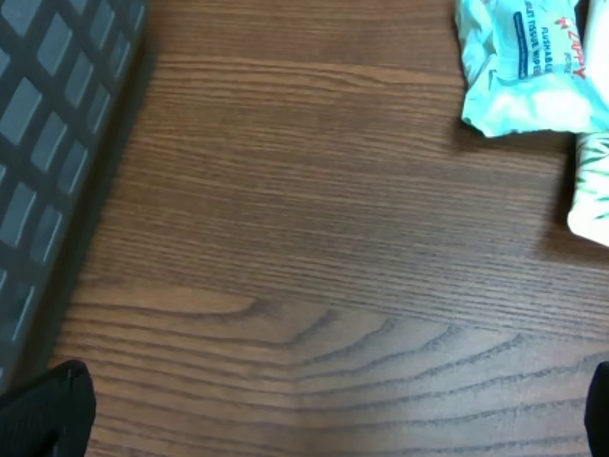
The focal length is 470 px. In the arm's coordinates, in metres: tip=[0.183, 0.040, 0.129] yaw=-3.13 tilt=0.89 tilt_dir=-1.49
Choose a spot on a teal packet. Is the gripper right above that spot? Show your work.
Teal packet: pixel (531, 95)
Going straight down, the gripper lands at: (353, 417)
Offset right in the image ≈ 0.097 m
Offset up in the image ≈ 0.158 m
Image right, in the arm's axes = (cos(yaw), sin(yaw)) = (cos(-3.13), sin(-3.13)) = (-1.000, -0.012)
Image up, in the arm's axes = (-sin(yaw), cos(yaw)) = (0.012, -1.000)
Move = offset right × image right + offset up × image up = 0.097 × (-1.000, -0.012) + 0.158 × (0.012, -1.000) = (-0.095, -0.159) m
Target = tip + move = (0.183, 0.040) + (-0.095, -0.159) = (0.088, -0.119) m
Length of the move = √((-0.095)² + (-0.159)²) = 0.185 m
Lined up (within 0.02 m)? 0.185 ≥ 0.02, so no
